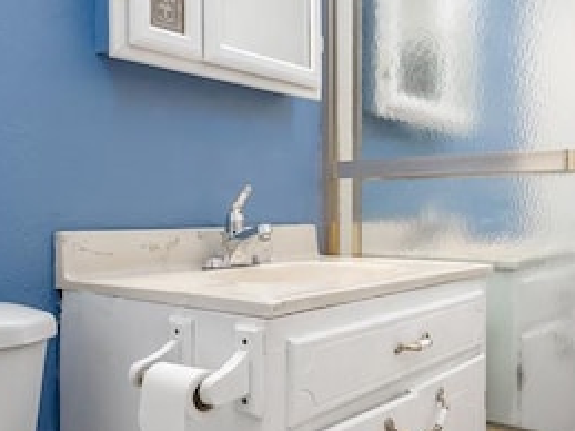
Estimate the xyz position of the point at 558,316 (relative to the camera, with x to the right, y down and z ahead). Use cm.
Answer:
(65, 24, 140)

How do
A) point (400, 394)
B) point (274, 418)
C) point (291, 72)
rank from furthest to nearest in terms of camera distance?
point (291, 72) → point (400, 394) → point (274, 418)

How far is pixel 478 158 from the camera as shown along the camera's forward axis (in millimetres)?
1544

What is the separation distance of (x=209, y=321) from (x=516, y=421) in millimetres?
952

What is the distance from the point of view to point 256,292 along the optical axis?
0.97m

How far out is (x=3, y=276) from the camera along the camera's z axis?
1.12 m

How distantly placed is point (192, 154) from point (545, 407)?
3.41 ft

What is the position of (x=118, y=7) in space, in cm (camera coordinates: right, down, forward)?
(-32, -40, 121)

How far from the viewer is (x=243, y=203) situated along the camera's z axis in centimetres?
149

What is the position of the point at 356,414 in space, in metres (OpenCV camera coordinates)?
(0.12, 0.34, 1.02)

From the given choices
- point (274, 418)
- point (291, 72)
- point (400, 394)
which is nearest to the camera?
point (274, 418)

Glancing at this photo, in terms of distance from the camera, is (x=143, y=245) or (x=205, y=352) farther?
(x=143, y=245)

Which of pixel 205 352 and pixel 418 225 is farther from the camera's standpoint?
pixel 418 225

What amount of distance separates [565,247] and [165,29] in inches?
40.2

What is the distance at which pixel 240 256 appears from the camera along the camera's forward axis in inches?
57.7

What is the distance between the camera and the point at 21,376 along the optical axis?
916 millimetres

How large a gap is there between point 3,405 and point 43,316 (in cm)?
13

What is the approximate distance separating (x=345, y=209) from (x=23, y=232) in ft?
3.08

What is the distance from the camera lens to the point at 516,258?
58.6 inches

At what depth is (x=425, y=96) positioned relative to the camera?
1.68m

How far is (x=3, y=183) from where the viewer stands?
1123mm

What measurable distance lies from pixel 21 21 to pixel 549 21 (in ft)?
3.79

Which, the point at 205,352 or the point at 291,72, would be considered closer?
the point at 205,352
